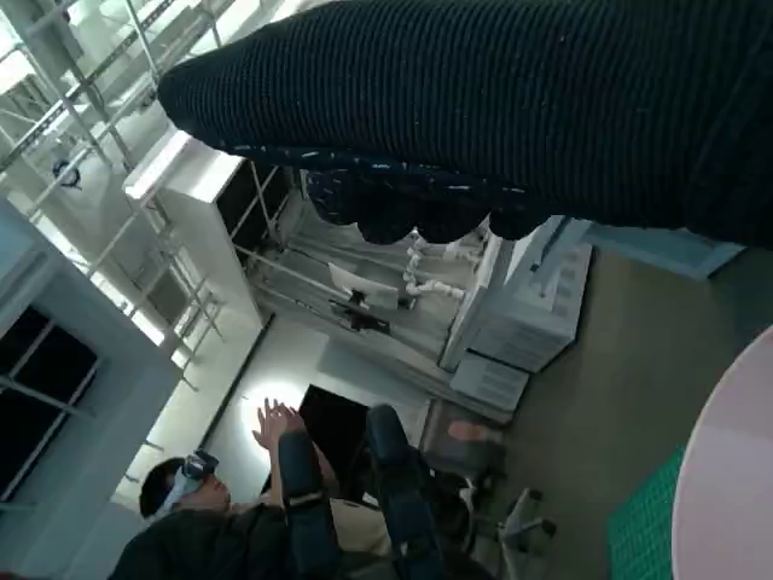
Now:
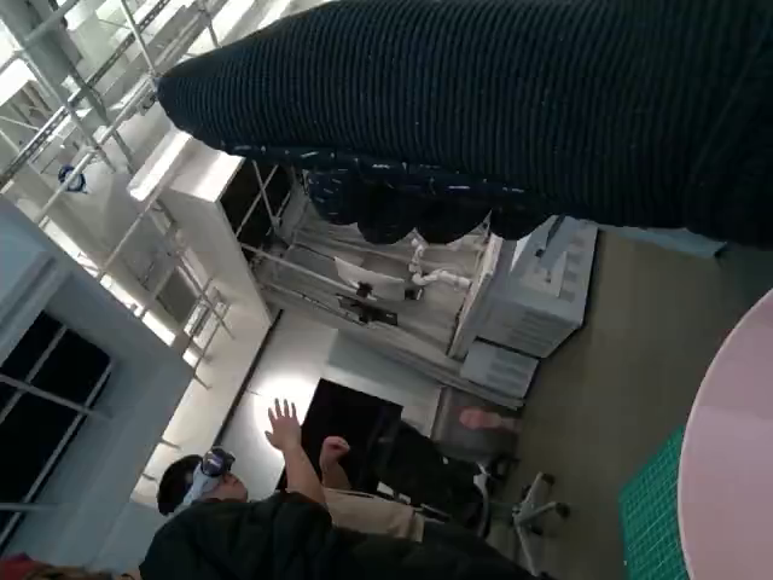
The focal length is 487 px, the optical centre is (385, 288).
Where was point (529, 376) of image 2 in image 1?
[520, 390]
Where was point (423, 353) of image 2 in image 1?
[414, 363]
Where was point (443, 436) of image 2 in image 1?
[431, 448]
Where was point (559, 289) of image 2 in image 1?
[553, 304]
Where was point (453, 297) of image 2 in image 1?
[446, 308]
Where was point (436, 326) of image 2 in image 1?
[428, 337]
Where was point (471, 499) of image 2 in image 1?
[457, 513]
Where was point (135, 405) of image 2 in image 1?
[121, 405]
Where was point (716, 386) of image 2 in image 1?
[716, 417]
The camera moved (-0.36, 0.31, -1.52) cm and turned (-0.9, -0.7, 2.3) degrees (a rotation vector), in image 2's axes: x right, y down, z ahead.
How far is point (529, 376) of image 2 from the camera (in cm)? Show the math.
Same point in image 1: (520, 390)
Lens distortion: small
Without the rotation = (520, 390) rotated by (0.9, 0.7, -2.3) degrees = (530, 377)
Shift in x = 530 - 529 = 1 px, too small to triangulate
Estimated depth ≈ 408.2 cm
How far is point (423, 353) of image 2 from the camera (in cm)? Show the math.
Same point in image 1: (414, 363)
Lens distortion: small
Without the rotation = (414, 363) rotated by (0.9, 0.7, -2.3) degrees = (423, 354)
Shift in y = 354 - 353 = 1 px, too small to triangulate
Estimated depth ≈ 453.0 cm
